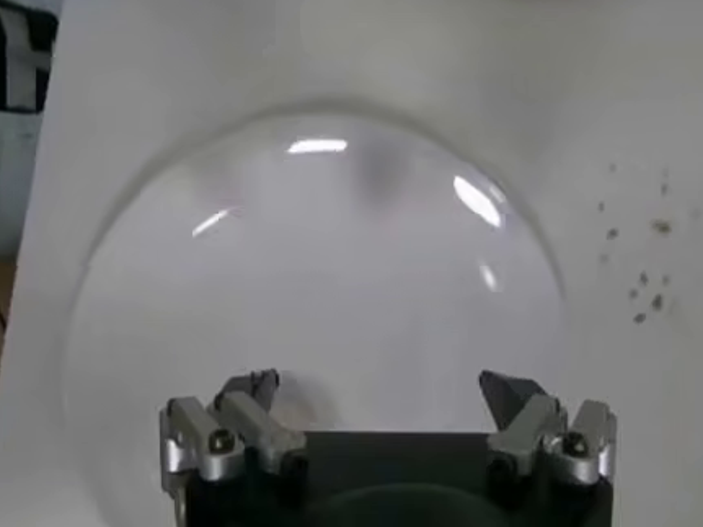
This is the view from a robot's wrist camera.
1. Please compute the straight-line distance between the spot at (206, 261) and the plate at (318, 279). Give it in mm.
Close to 74 mm.
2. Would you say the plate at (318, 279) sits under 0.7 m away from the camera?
yes
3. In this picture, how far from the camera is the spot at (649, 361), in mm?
389 mm, roughly.
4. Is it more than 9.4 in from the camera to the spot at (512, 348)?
yes
